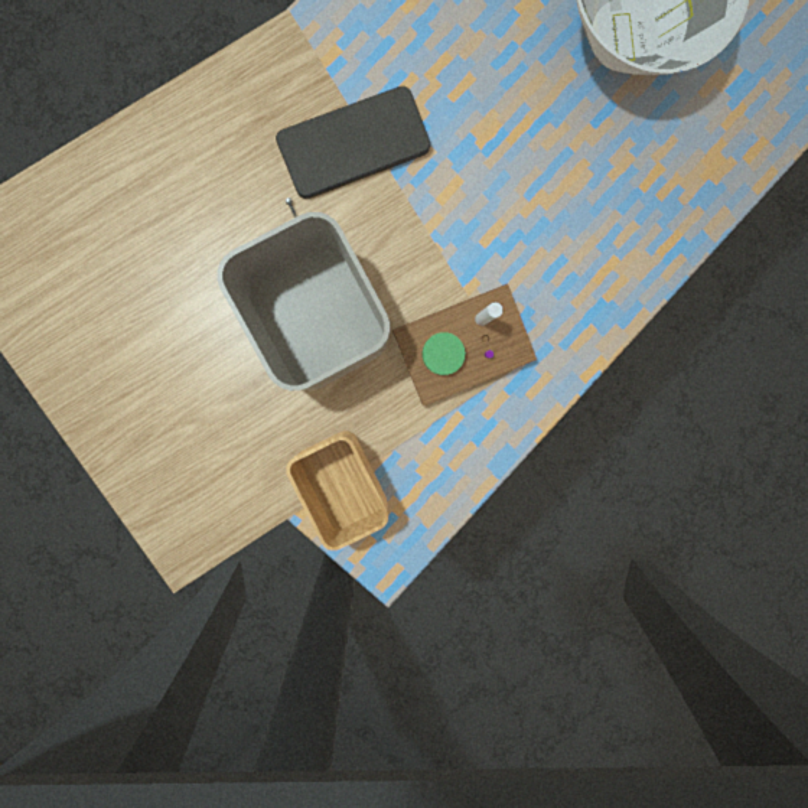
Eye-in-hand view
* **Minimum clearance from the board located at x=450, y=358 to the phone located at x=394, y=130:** 0.156 meters
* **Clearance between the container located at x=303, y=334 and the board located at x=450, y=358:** 0.006 meters
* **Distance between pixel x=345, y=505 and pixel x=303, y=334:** 0.185 meters
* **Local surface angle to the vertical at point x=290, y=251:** 0 degrees
